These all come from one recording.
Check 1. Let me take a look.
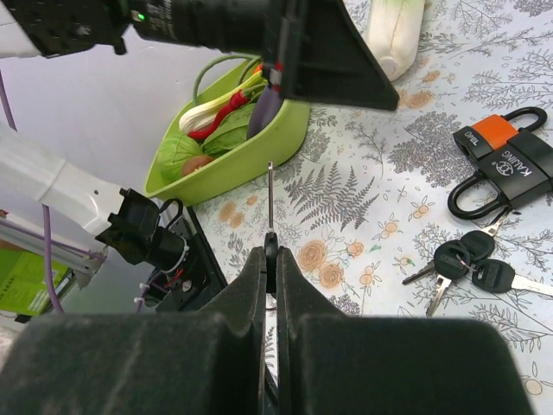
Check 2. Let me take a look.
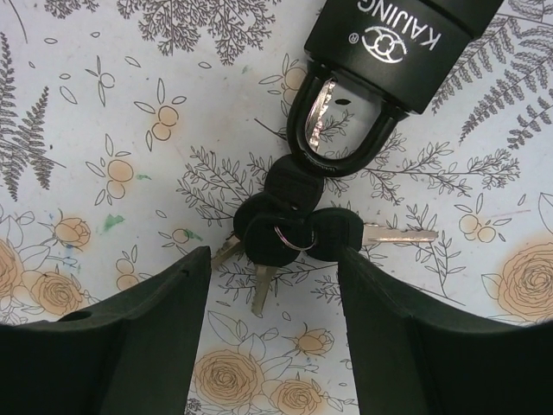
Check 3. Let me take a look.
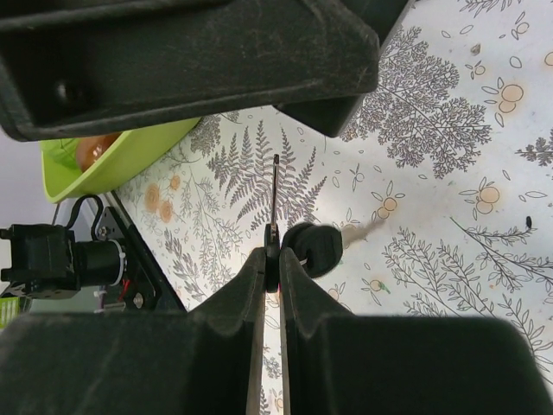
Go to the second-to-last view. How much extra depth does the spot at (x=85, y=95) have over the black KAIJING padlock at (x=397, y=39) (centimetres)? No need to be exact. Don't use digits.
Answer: Four centimetres.
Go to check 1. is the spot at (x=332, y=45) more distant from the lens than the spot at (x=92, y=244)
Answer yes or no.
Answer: No.
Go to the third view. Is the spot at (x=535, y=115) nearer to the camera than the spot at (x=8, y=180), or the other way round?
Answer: The spot at (x=535, y=115).
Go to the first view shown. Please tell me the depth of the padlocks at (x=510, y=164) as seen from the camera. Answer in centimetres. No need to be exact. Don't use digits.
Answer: Twenty-eight centimetres.
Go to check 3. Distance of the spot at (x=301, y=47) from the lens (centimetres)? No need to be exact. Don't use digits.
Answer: Seven centimetres.
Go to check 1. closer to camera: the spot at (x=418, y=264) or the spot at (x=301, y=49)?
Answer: The spot at (x=301, y=49).
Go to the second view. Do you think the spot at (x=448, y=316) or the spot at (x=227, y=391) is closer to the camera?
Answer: The spot at (x=448, y=316).
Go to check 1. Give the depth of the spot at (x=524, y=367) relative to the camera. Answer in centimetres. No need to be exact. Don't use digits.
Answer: Twenty-three centimetres.
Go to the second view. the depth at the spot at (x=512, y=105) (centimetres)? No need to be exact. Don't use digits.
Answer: Fifteen centimetres.
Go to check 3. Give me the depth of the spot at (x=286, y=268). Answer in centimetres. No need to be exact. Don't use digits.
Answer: Eleven centimetres.
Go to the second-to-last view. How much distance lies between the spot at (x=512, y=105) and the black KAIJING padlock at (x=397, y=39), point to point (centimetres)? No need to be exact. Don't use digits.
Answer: Seven centimetres.
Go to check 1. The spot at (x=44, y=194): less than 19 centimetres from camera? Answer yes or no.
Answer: No.
